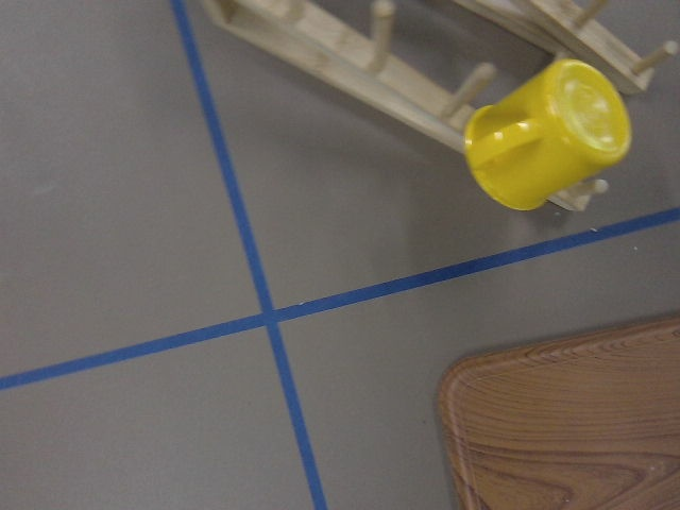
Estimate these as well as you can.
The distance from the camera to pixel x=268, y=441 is 39.2 centimetres.
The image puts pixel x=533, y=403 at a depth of 37.6 centimetres.
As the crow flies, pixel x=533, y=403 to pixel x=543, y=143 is 20.4 centimetres.
